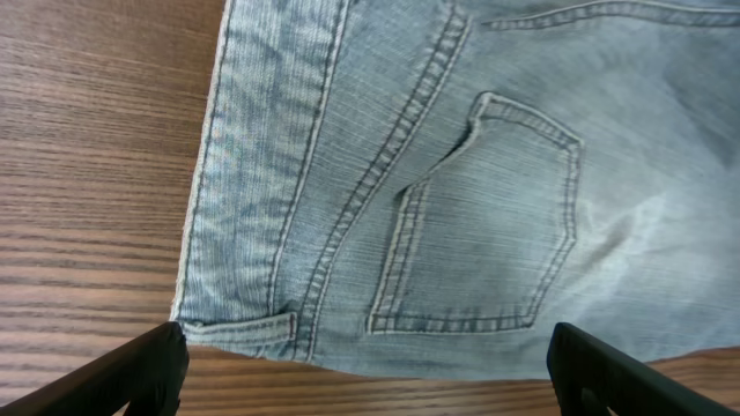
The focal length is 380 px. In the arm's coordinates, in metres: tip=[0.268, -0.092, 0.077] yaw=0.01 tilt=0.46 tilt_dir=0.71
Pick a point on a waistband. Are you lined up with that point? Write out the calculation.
Waistband: pixel (260, 163)
Spot straight below the gripper: (307, 258)
Gap right in the picture ~ -0.019 m
Gap up in the picture ~ 0.042 m
Picture right, in the arm's axes = (cos(yaw), sin(yaw)) = (cos(0.01), sin(0.01)) = (1.000, 0.010)
Picture up, in the arm's axes = (-sin(yaw), cos(yaw)) = (-0.010, 1.000)
Move = gap right * picture right + gap up * picture up = -0.019 * (1.000, 0.010) + 0.042 * (-0.010, 1.000) = (-0.019, 0.042) m
Target = tip + move = (0.268, -0.092) + (-0.019, 0.042) = (0.249, -0.050) m
Length of the move = sqrt((-0.019)**2 + 0.042**2) = 0.046 m
Lined up (within 0.02 m)? 0.046 >= 0.02, so no
